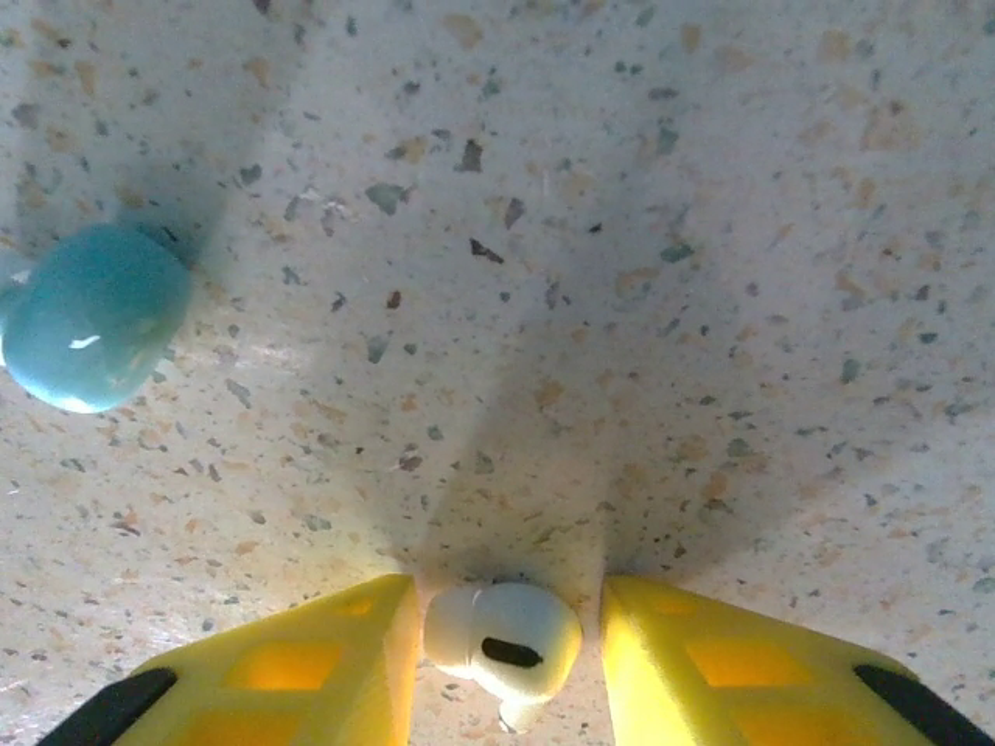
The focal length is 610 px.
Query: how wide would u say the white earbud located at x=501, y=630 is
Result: 21 millimeters
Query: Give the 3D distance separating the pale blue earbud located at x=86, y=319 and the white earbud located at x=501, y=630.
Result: 63 millimeters
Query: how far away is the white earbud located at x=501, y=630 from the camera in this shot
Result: 84 millimeters
